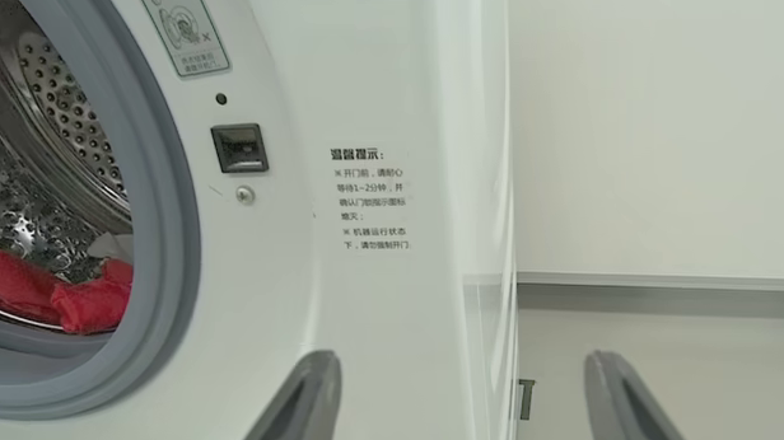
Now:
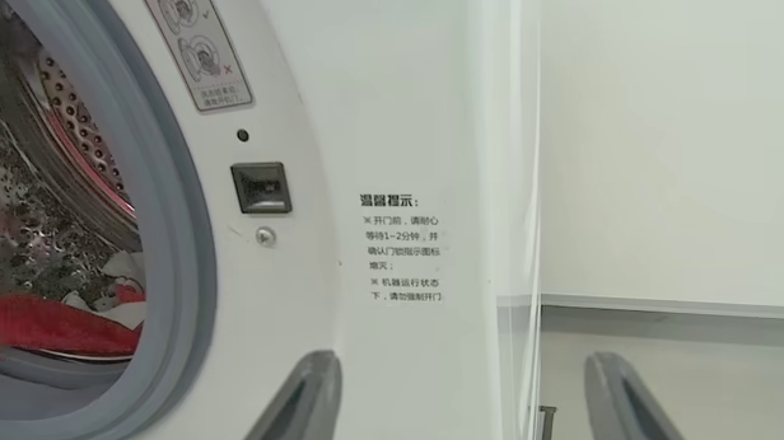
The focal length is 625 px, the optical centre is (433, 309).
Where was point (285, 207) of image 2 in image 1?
[262, 167]
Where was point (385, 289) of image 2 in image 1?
[356, 238]
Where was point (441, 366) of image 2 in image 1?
[410, 312]
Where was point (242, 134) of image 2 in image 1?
[220, 97]
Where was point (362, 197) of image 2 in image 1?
[332, 152]
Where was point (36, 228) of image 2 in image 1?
[20, 212]
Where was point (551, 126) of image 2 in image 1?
[523, 106]
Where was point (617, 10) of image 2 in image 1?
out of view
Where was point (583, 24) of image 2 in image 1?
[551, 5]
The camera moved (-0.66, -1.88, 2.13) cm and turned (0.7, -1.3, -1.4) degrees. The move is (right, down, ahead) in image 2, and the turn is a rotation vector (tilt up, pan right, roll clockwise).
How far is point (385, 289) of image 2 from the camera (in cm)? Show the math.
In image 1: (356, 238)
Lens distortion: small
Corrected for the turn = (356, 238) rotated by (-0.7, 1.3, 1.4) degrees = (372, 244)
Disparity in y = 244 - 289 = -45 px
Pixels from centre = 244 - 309 = -65 px
Depth = (focal length * move down - pixels from centre * move ahead) / disparity = (625 * (-1.88) - (-65) * 2.13) / (-45) = (-1175 - (-138.45)) / (-45) = -1036.55 / (-45) = 23.0 cm
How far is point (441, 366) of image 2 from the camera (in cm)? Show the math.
In image 1: (410, 312)
Lens distortion: small
Corrected for the turn = (410, 312) rotated by (-0.7, 1.3, 1.4) degrees = (424, 319)
Disparity in y = 319 - 366 = -47 px
Pixels from centre = 319 - 309 = 10 px
Depth = (focal length * move down - pixels from centre * move ahead) / disparity = (625 * (-1.88) - 10 * 2.13) / (-47) = (-1175 - 21.3) / (-47) = -1196.3 / (-47) = 25.5 cm
